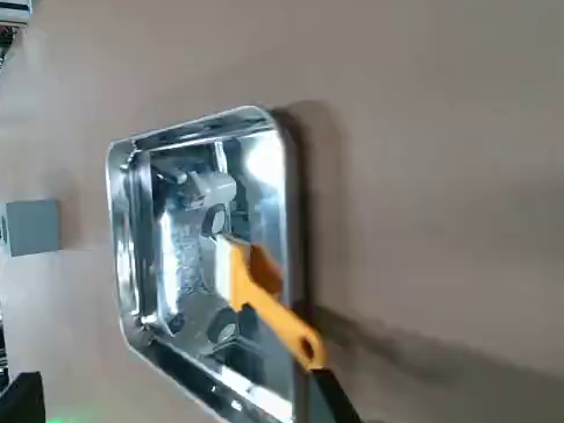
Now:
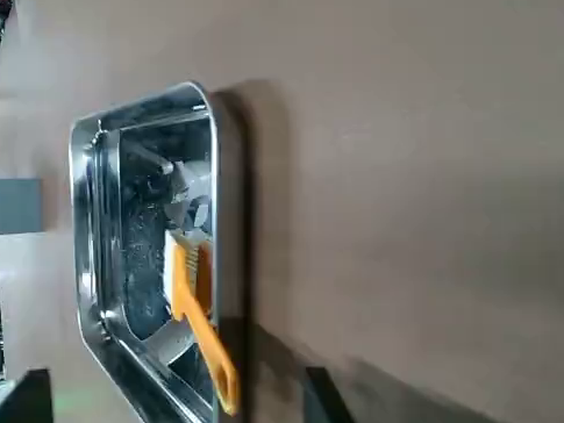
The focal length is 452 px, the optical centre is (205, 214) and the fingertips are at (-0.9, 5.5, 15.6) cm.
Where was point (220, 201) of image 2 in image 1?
[286, 202]
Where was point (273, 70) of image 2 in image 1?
[325, 92]
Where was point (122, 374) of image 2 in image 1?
[170, 369]
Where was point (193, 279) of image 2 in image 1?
[252, 273]
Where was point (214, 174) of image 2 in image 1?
[280, 180]
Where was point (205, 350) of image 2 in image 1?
[279, 328]
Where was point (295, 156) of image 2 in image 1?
[351, 163]
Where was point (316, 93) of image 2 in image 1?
[369, 111]
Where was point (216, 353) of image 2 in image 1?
[295, 326]
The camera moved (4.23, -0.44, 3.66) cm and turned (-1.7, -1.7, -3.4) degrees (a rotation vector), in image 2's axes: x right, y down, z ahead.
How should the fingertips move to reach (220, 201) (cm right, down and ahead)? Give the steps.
In image 1: (286, 202)
Lens distortion: small
With the camera's turn undone = (286, 202) rotated by (1.7, 1.7, 3.4) degrees = (301, 194)
Parallax in x = 301 − 220 = 81 px
Pixels from centre = 301 − 205 = 96 px
Depth = (focal length × move right − pixels from centre × move ahead) ÷ parallax = (452 × 4.23 − 96 × 3.66) ÷ 81 = (1911.96 − 351.36) ÷ 81 = 1560.6 ÷ 81 = 19.3 cm
Right of the camera = (x − centre x) × depth ÷ focal length = (220 − 205) × 19.3 ÷ 452 = 0.6 cm
Down from the camera = (y − centre y) × depth ÷ focal length = (201 − 214) × 19.3 ÷ 452 = -0.6 cm
From the fingertips = (right, down, depth) − fingertips = (0.6, -0.6, 19.3) − (-0.9, 5.5, 15.6) = (1.5, -6.1, 3.7) cm
If I closed now, would that point be between the fingertips? no
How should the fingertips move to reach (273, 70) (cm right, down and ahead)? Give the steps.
In image 1: (325, 92)
Lens distortion: small
With the camera's turn undone = (325, 92) rotated by (1.7, 1.7, 3.4) degrees = (348, 84)
Parallax in x = 348 − 273 = 75 px
Pixels from centre = 348 − 205 = 143 px
Depth = (focal length × move right − pixels from centre × move ahead) ÷ parallax = (452 × 4.23 − 143 × 3.66) ÷ 75 = (1911.96 − 523.38) ÷ 75 = 1388.58 ÷ 75 = 18.5 cm
Right of the camera = (x − centre x) × depth ÷ focal length = (273 − 205) × 18.5 ÷ 452 = 2.8 cm
Down from the camera = (y − centre y) × depth ÷ focal length = (70 − 214) × 18.5 ÷ 452 = -5.9 cm
From the fingertips = (right, down, depth) − fingertips = (2.8, -5.9, 18.5) − (-0.9, 5.5, 15.6) = (3.7, -11.4, 2.9) cm
If I closed now, would that point be between the fingertips? no
